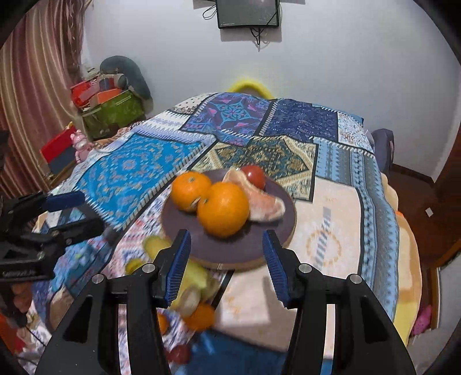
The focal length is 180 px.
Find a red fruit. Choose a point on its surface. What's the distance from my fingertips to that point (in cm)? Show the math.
Where the fingertips would meet: at (226, 240), depth ≈ 12.9 cm
Red fruit: at (255, 175), depth ≈ 26.6 cm
Forward = object depth - fingertip depth = 26.6 - 12.9 = 13.7 cm
Right of the fingertips ≈ 4.4 cm
Down from the fingertips ≈ -6.1 cm
Distance = sqrt(forward^2 + right^2 + down^2) = sqrt(13.7^2 + 4.4^2 + (-6.1)^2) = 15.6 cm
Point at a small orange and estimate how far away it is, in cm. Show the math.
Pixel: (191, 185)
Edge pixels: (177, 206), (198, 172)
Size in pixels = sqrt((198 - 177)^2 + (206 - 172)^2) = 40 px
Actual size ≈ 5.8 cm
Depth = focal length * actual size / size in pixels = 180 * 5.8 / 40 = 26.1 cm
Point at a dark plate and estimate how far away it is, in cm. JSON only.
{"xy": [241, 251], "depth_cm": 20.2}
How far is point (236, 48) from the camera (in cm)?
93.0
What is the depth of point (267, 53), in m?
0.90
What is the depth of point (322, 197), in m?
0.27
